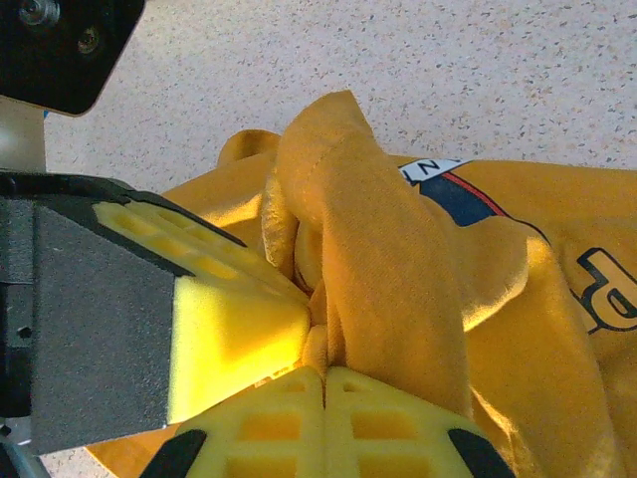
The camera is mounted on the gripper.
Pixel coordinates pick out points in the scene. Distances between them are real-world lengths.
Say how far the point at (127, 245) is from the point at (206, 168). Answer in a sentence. The distance from the point at (127, 245) to the point at (206, 168) is 26.3 cm.
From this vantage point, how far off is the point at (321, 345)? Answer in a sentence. In this image, the depth of the point at (321, 345) is roughly 9.1 cm.
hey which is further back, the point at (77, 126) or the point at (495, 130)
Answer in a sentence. Given the point at (77, 126) and the point at (495, 130), the farther one from the lens is the point at (77, 126).
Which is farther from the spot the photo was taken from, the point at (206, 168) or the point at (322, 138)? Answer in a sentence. Seen from the camera, of the point at (206, 168) and the point at (322, 138) the further one is the point at (206, 168).
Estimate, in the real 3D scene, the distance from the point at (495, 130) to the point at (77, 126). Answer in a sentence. Going straight from the point at (495, 130) to the point at (77, 126) covers 47.0 cm.
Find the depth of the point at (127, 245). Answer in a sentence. The camera is separated from the point at (127, 245) by 8.4 cm.
